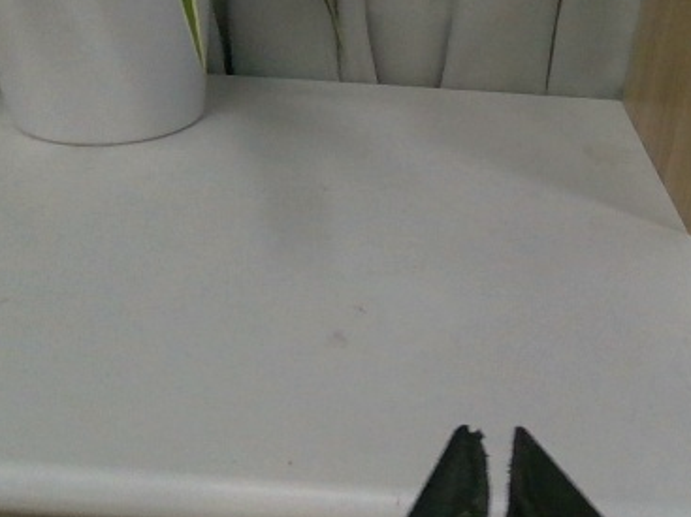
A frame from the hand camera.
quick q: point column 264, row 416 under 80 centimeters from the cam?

Yes.

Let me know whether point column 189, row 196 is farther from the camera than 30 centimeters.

Yes.

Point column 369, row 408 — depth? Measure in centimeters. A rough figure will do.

32 centimeters.

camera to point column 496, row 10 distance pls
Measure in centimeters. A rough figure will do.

63 centimeters.

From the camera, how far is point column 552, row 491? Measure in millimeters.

80 millimeters.

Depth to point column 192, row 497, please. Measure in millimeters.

281 millimeters.

